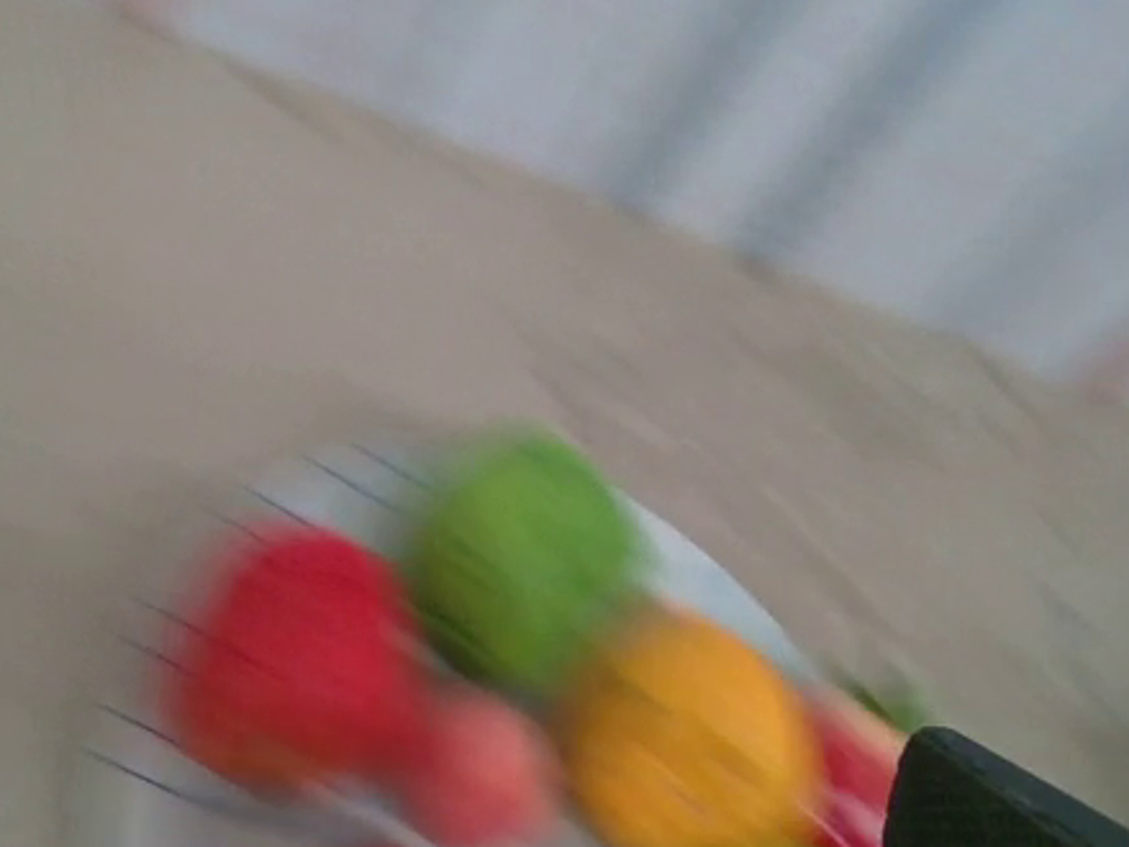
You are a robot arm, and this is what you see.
Would a ruler show one of the blurred fruits as wider than 5.5 in?
1: No
2: Yes
Answer:
1: No
